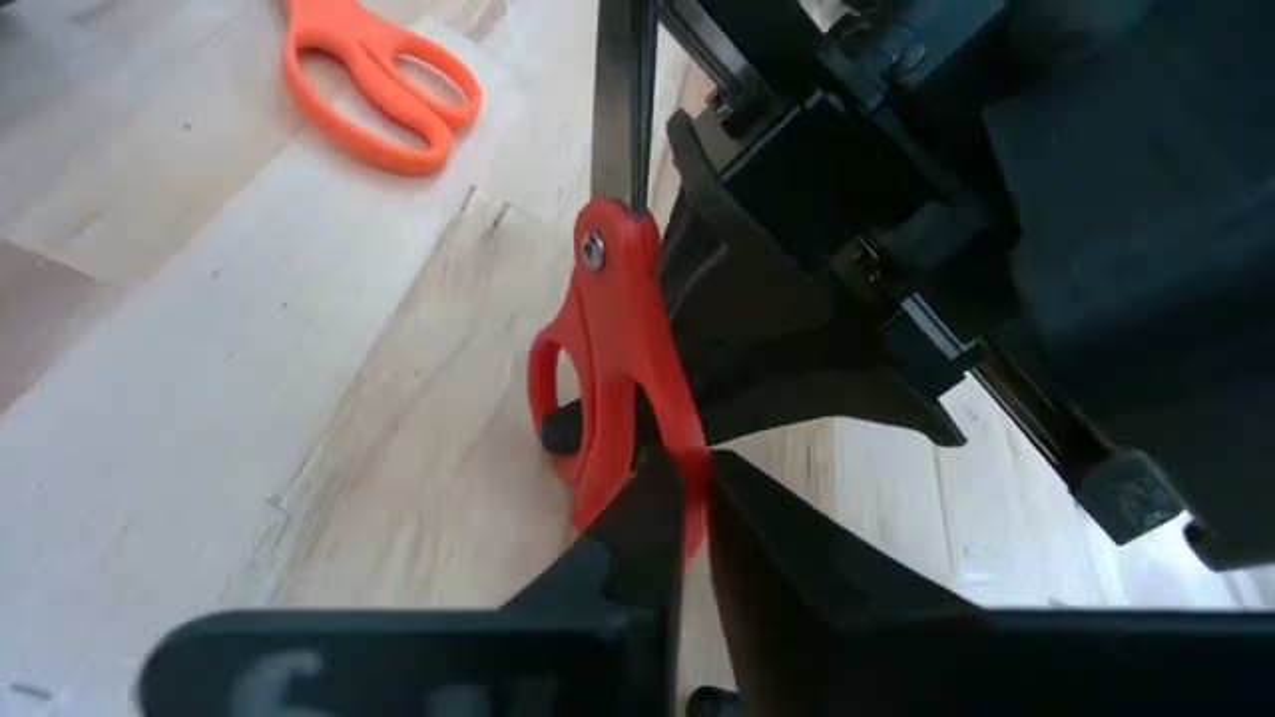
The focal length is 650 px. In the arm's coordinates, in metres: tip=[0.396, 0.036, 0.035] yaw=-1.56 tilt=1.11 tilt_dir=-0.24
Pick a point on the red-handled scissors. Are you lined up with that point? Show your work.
Red-handled scissors: pixel (612, 379)
Spot straight below the gripper: (597, 573)
Offset right in the image: about -0.017 m, after correcting for the viewing angle (in raw pixels, the point is right of the landing spot)
Offset up in the image: about 0.016 m
Image right, in the arm's axes = (cos(yaw), sin(yaw)) = (cos(-1.56), sin(-1.56)) = (0.011, -1.000)
Image up, in the arm's axes = (-sin(yaw), cos(yaw)) = (1.000, 0.011)
Move = offset right * image right + offset up * image up = -0.017 * (0.011, -1.000) + 0.016 * (1.000, 0.011) = (0.016, 0.017) m
New position = tip + move = (0.396, 0.036) + (0.016, 0.017) = (0.412, 0.053) m
Distance to move = sqrt(0.016^2 + 0.017^2) = 0.023 m
Lined up (within 0.02 m)? 0.023 >= 0.02, so no
